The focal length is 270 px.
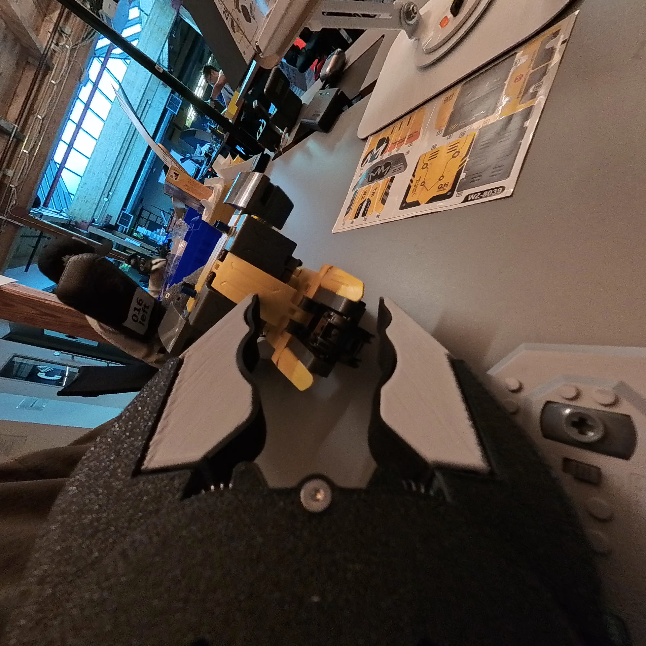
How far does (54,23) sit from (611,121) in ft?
23.744

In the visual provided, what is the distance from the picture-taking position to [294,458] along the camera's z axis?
0.238 meters

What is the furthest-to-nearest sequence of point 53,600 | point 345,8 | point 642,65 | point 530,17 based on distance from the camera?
point 345,8 → point 530,17 → point 642,65 → point 53,600

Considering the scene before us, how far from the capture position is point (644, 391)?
0.247 feet

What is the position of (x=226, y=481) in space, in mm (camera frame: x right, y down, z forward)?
(-24, 39, 67)

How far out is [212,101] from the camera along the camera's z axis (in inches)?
149.86

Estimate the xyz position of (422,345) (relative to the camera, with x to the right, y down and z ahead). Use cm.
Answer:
(3.6, 0.8, 9.7)

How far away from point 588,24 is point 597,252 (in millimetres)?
156

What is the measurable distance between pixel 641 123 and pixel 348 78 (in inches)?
18.82

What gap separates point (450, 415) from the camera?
72 millimetres

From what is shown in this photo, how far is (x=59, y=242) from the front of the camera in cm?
21.1

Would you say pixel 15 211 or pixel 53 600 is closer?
pixel 53 600

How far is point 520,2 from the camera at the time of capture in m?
0.205

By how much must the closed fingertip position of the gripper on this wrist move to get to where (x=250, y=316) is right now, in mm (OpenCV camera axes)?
(-31, 11, -35)

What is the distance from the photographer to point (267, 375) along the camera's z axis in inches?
12.94

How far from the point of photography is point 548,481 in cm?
5.8

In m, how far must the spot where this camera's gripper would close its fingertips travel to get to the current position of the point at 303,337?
0.026

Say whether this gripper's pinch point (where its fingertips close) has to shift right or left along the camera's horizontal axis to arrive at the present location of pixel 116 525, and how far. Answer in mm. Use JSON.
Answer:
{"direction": "left", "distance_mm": 39}

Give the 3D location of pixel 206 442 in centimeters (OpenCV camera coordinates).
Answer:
(-2.8, 2.9, 6.5)

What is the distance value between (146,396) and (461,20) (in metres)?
0.378

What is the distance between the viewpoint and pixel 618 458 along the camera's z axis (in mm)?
73

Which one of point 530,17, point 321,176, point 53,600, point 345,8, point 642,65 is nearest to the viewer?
point 53,600

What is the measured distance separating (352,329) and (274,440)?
180mm

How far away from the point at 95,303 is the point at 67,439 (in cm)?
443.1

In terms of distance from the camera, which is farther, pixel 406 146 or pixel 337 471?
pixel 406 146

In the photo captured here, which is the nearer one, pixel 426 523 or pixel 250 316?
pixel 426 523

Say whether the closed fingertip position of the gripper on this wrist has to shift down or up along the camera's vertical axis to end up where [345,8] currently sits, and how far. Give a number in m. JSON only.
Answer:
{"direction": "up", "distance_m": 0.311}
